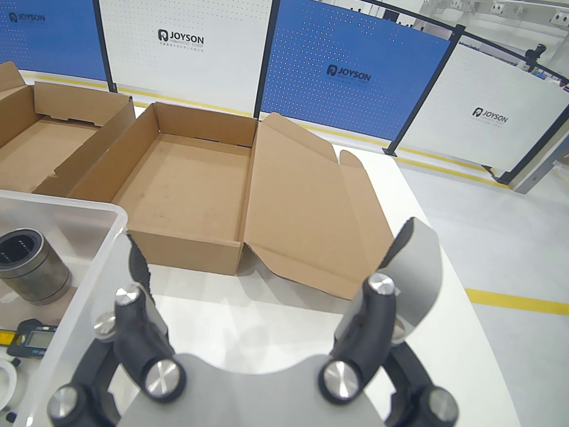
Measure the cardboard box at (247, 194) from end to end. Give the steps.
Physical size ≈ 48.4 cm
Endpoints: (91, 166), (385, 219)
Size in the image = √((385 - 91)² + (219 - 166)²) = 299 px
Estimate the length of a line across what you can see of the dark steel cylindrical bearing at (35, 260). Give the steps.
Physical size ≈ 5.2 cm
Endpoints: (9, 287), (51, 245)
Size in the image = √((51 - 9)² + (287 - 245)²) = 59 px
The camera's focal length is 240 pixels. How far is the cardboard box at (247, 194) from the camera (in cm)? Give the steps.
Depth = focal length · physical size / size in the image = 240 · 48.4 / 299 = 38.8 cm
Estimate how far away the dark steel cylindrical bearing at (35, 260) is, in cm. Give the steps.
Depth = focal length · physical size / size in the image = 240 · 5.2 / 59 = 21.2 cm
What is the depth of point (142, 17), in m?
1.864
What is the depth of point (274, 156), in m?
0.408
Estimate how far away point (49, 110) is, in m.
0.455
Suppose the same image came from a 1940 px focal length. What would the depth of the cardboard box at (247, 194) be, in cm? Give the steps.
Depth = focal length · physical size / size in the image = 1940 · 48.4 / 299 = 314.0 cm
